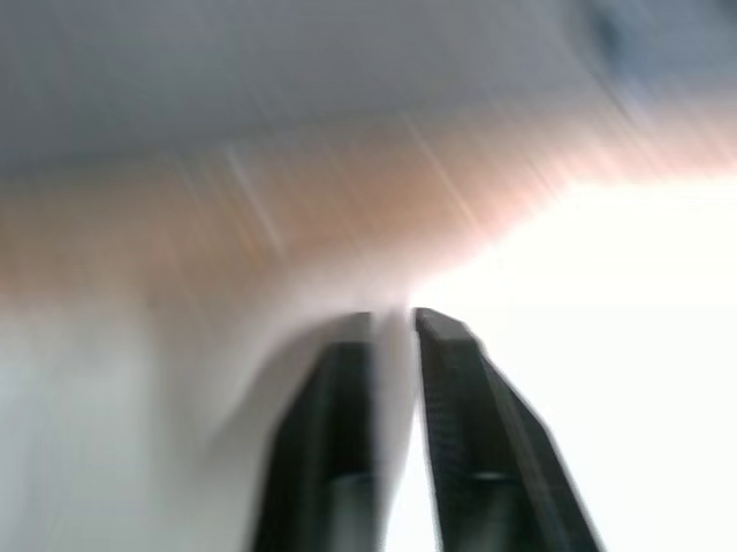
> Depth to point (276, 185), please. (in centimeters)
11.4 centimeters.
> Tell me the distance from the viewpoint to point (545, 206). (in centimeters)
12.8 centimeters.
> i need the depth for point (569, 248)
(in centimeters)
12.7 centimeters.
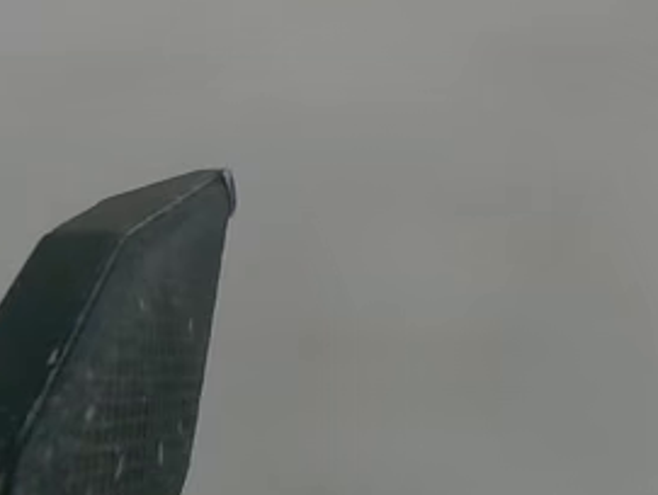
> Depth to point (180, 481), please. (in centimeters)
8.8 centimeters.
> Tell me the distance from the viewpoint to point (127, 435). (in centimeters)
7.5 centimeters.
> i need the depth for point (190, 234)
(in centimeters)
9.1 centimeters.
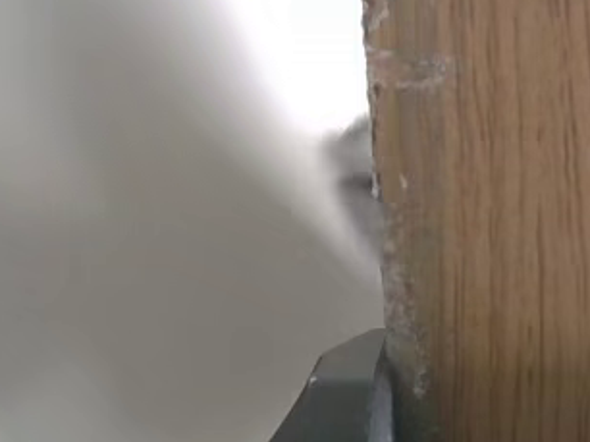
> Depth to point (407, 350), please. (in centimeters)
7.7 centimeters.
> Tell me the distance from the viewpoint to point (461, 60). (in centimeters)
7.2 centimeters.
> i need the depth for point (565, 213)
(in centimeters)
7.1 centimeters.
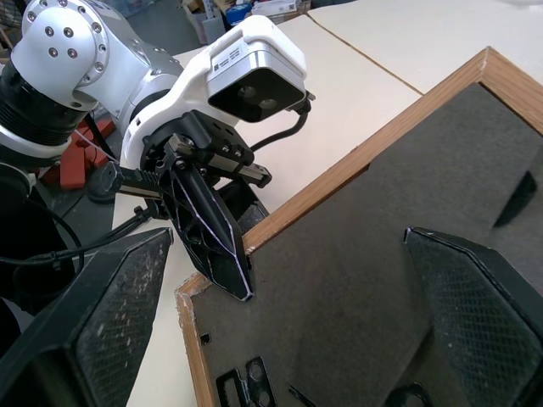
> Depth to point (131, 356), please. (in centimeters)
7.2 centimeters.
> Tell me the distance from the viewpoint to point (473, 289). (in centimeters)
7.1 centimeters.
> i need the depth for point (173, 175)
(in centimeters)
15.6 centimeters.
